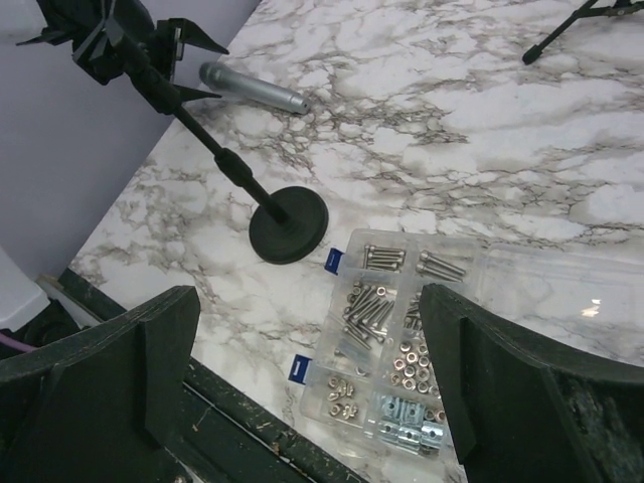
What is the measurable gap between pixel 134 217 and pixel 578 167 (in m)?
0.639

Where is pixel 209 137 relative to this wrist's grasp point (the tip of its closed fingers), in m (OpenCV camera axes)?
(-0.104, -0.122, 0.230)

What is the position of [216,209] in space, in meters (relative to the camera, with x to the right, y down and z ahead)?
(-0.161, -0.050, 0.589)

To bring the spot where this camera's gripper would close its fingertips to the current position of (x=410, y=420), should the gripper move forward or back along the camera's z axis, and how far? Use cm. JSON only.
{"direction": "forward", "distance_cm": 20.3}

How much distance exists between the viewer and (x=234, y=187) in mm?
596

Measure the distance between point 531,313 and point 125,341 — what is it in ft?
1.182

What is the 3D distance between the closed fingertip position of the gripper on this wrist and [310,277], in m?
0.325

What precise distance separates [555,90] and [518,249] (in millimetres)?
211

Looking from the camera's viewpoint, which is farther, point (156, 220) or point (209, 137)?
point (156, 220)

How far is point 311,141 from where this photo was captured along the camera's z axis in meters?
0.578

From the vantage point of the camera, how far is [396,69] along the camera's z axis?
1.891 ft

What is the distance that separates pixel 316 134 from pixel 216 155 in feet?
0.727

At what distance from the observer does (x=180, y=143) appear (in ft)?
2.321

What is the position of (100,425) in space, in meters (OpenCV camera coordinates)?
(-0.048, 0.039, 0.084)

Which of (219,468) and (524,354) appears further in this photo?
(219,468)

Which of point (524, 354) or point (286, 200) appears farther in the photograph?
point (286, 200)

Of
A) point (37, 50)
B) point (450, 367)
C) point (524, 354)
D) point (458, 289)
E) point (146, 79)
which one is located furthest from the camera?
point (37, 50)

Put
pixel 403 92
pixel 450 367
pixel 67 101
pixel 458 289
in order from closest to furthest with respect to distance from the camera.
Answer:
pixel 450 367
pixel 458 289
pixel 403 92
pixel 67 101

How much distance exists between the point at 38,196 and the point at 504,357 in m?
0.771

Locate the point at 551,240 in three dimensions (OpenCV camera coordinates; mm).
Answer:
(222, -3, 383)

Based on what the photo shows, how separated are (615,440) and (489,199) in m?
0.404

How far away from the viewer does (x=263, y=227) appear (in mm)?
516

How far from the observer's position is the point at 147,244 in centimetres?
61.7

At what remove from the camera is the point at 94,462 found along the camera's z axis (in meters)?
0.082

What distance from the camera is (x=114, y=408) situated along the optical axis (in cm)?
8.9

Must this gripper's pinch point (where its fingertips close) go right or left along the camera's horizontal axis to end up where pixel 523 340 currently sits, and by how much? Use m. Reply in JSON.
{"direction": "right", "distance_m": 0.051}

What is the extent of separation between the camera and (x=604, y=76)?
44.0 cm
